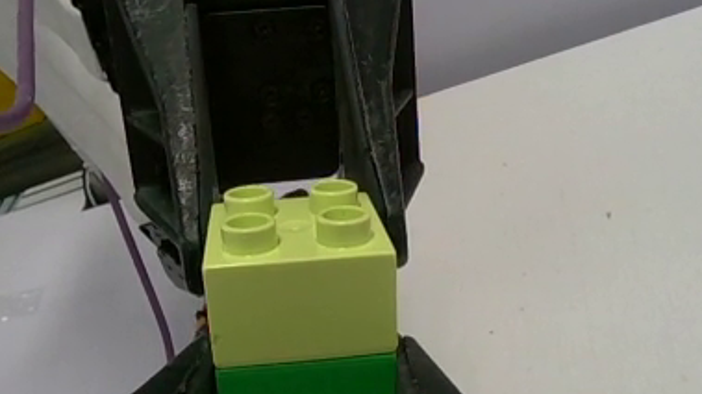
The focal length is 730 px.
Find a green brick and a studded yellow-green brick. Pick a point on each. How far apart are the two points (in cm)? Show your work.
Green brick: pixel (343, 380), depth ≈ 12.7 cm
Studded yellow-green brick: pixel (300, 269), depth ≈ 11.7 cm
Gap across the image ≈ 2.1 cm
Depth gap = 12.7 - 11.7 = 1.0 cm
Total distance = sqrt(gap across the image^2 + depth gap^2) = sqrt(2.1^2 + 1.0^2) = 2.3 cm
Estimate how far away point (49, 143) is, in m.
3.041
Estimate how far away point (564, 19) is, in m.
0.744
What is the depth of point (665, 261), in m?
0.502
